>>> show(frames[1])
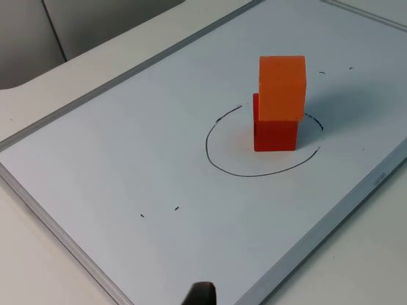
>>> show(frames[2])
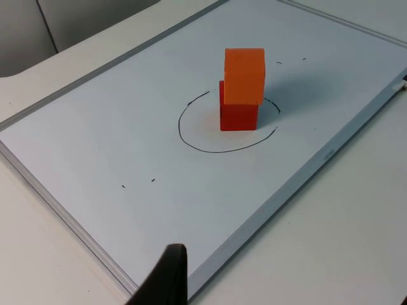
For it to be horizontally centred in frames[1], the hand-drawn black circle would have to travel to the left.
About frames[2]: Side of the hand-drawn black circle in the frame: right.
